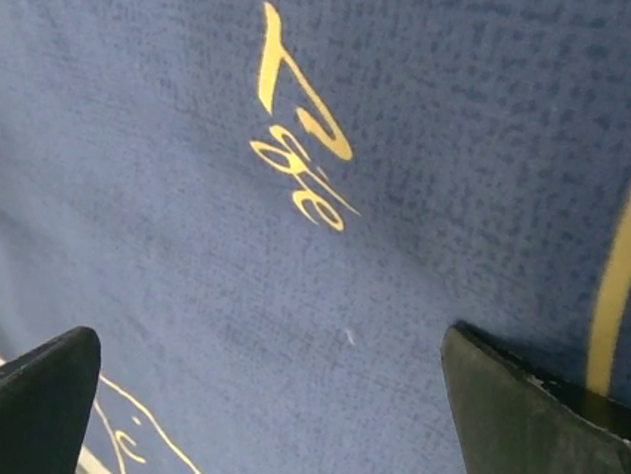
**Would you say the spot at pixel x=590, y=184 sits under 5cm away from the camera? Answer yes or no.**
no

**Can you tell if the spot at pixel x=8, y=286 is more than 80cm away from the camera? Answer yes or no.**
no

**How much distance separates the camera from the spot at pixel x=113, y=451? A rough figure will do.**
42cm

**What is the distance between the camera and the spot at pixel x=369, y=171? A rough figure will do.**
14cm

